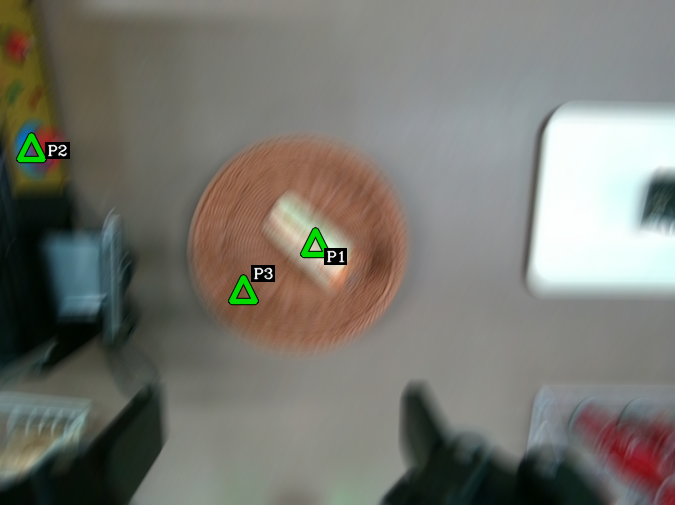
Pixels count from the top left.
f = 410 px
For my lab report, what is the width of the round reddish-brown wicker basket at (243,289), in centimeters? 29.4
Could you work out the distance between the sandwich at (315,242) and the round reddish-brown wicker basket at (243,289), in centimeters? 16.1
